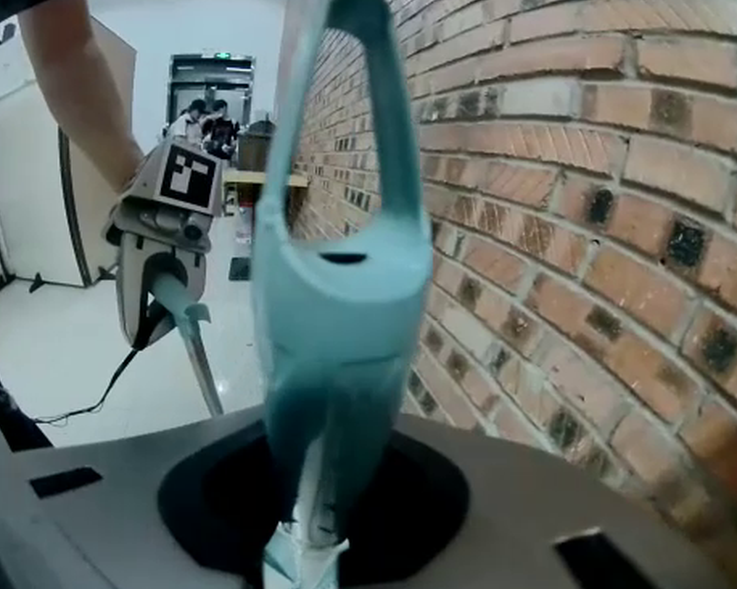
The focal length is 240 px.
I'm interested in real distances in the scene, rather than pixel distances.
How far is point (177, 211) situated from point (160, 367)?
1.01 metres

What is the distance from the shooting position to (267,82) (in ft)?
12.78

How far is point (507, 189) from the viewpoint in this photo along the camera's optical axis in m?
0.32

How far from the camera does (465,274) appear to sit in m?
0.40

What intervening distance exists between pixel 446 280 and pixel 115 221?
47.8cm

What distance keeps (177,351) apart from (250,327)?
1.286ft

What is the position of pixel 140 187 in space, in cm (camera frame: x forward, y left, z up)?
(13.4, 18.3, 8.8)

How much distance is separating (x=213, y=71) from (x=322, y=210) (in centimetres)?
578.7

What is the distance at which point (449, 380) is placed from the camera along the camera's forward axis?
43.6 centimetres

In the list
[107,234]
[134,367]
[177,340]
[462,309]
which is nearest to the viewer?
[107,234]

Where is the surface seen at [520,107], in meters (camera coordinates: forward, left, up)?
(0.270, -0.226, 0.256)

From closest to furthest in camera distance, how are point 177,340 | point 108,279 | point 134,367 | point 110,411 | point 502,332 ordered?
1. point 502,332
2. point 110,411
3. point 134,367
4. point 177,340
5. point 108,279

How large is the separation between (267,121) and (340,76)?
2.71 metres

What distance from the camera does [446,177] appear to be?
0.42m

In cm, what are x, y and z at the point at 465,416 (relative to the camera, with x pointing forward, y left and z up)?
(39.7, -17.3, -20.9)

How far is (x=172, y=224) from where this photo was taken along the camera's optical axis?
0.17m

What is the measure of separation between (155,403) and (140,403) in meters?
0.06

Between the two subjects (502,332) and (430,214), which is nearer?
(502,332)

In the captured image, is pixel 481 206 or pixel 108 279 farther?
pixel 108 279

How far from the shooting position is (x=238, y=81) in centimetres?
369.6

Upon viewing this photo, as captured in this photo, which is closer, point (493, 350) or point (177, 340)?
point (493, 350)

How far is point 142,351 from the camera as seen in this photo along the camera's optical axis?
806 mm

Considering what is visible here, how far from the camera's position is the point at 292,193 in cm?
189.7
